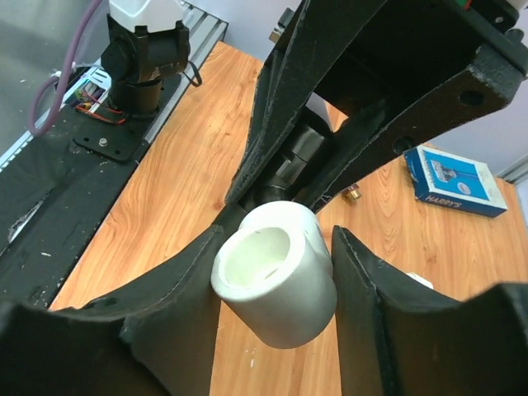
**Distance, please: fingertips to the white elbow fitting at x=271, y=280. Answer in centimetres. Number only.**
4.5

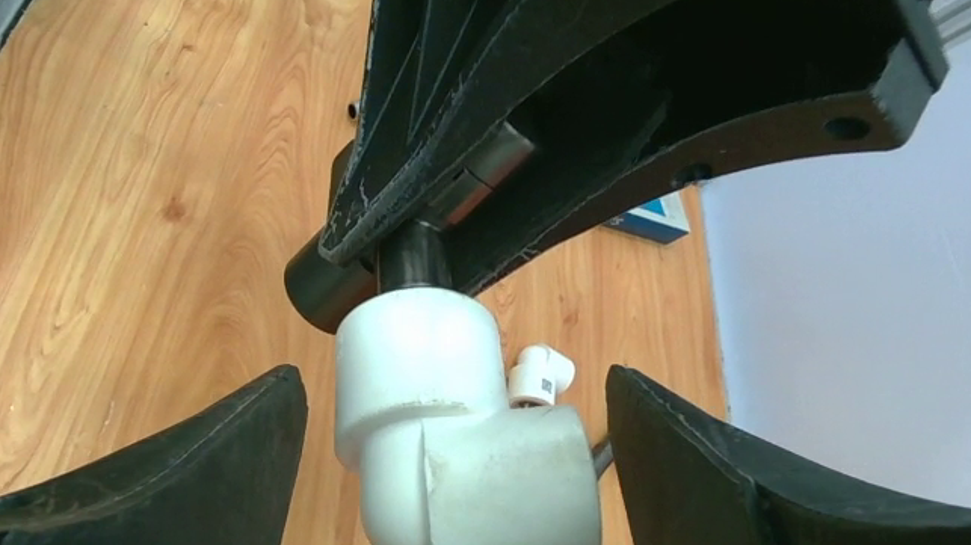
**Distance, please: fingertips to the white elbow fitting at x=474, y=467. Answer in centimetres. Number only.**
4.0

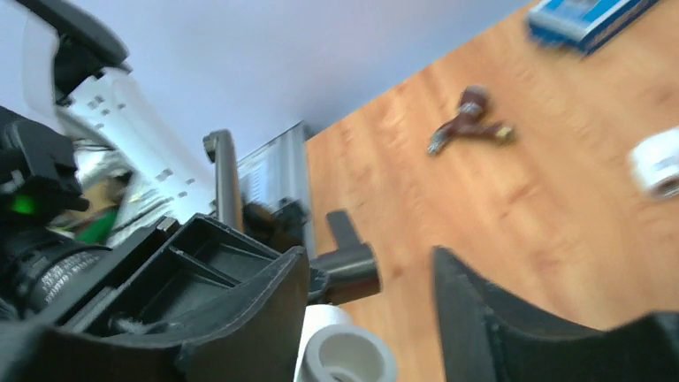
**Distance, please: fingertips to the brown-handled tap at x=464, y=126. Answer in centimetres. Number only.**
39.7

